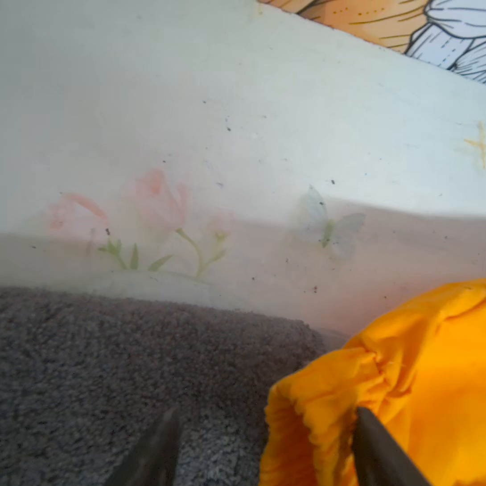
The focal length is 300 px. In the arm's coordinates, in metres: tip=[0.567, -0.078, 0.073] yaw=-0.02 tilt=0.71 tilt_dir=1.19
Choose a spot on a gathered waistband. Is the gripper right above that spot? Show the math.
Gathered waistband: pixel (313, 440)
Going straight down, the gripper lands at: (232, 392)
Offset right in the picture ≈ 0.010 m
Offset up in the picture ≈ 0.001 m
Picture right, in the arm's axes = (cos(yaw), sin(yaw)) = (cos(-0.02), sin(-0.02)) = (1.000, -0.020)
Picture up, in the arm's axes = (-sin(yaw), cos(yaw)) = (0.020, 1.000)
Move = offset right × picture right + offset up × picture up = 0.010 × (1.000, -0.020) + 0.001 × (0.020, 1.000) = (0.010, 0.001) m
Goal = tip + move = (0.567, -0.078) + (0.010, 0.001) = (0.577, -0.077) m
Length of the move = √(0.010² + 0.001²) = 0.010 m
Lined up (within 0.02 m)? 0.010 < 0.02, so yes
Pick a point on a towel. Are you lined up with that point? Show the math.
Towel: pixel (35, 370)
Going straight down, the gripper lands at: (232, 392)
Offset right in the picture ≈ -0.071 m
Offset up in the picture ≈ 0.019 m
Picture right, in the arm's axes = (cos(yaw), sin(yaw)) = (cos(-0.02), sin(-0.02)) = (1.000, -0.020)
Picture up, in the arm's axes = (-sin(yaw), cos(yaw)) = (0.020, 1.000)
Move = offset right × picture right + offset up × picture up = -0.071 × (1.000, -0.020) + 0.019 × (0.020, 1.000) = (-0.071, 0.020) m
Goal = tip + move = (0.567, -0.078) + (-0.071, 0.020) = (0.496, -0.058) m
Length of the move = √((-0.071)² + 0.020²) = 0.074 m
Lined up (within 0.02 m)? 0.074 ≥ 0.02, so no
